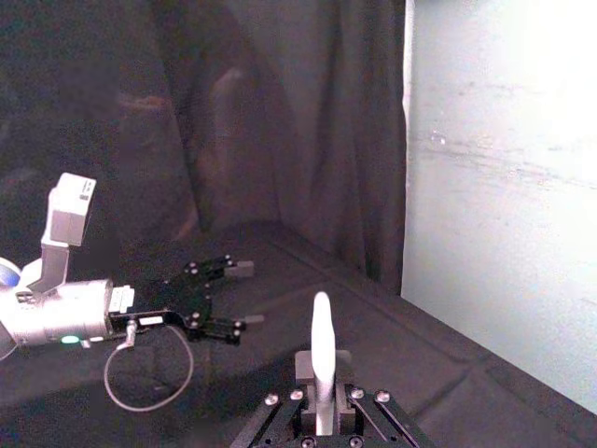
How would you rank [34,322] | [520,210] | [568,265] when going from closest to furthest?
[34,322] → [568,265] → [520,210]

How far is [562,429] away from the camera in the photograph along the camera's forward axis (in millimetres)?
350

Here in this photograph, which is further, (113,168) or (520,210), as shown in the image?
(113,168)

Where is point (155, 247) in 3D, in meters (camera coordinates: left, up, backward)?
(0.315, -0.051, -0.810)

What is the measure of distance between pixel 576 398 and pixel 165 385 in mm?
733

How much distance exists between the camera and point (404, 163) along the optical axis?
86.0cm

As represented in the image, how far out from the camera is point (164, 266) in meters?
0.731

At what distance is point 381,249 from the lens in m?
0.943

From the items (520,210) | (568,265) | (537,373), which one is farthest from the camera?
(537,373)

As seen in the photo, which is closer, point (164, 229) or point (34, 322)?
point (34, 322)

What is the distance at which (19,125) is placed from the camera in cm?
65.4

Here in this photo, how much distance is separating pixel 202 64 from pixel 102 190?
328 millimetres

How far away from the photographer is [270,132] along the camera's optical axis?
84.1cm

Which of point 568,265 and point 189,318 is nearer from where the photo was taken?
point 189,318

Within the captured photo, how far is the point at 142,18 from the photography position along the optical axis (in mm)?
664

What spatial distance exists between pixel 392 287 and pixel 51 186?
2.678ft

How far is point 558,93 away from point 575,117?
4.6 cm

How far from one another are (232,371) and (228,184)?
0.504m

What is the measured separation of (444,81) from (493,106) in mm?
122

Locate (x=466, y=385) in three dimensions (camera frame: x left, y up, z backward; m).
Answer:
(-0.187, -0.179, -0.405)

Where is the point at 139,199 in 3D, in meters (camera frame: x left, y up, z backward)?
(0.338, 0.055, -0.781)

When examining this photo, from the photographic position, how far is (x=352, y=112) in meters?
0.835

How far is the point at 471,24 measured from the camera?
676mm
